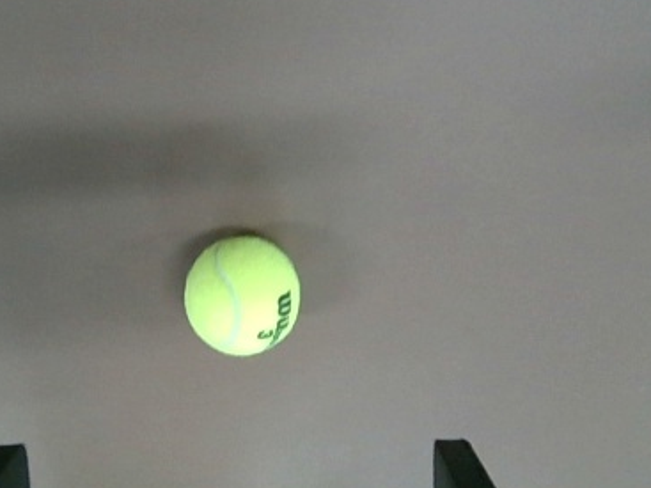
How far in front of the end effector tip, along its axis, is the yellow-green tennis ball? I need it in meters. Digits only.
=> 0.191
